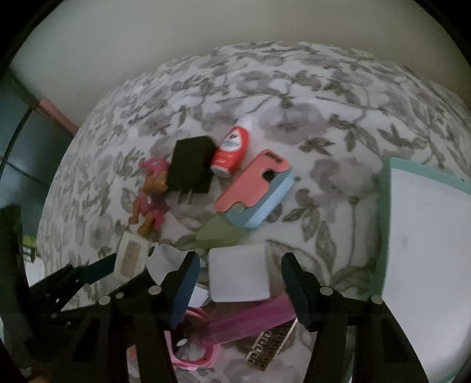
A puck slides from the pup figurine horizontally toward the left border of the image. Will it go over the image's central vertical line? no
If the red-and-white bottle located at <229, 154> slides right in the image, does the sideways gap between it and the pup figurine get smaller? no
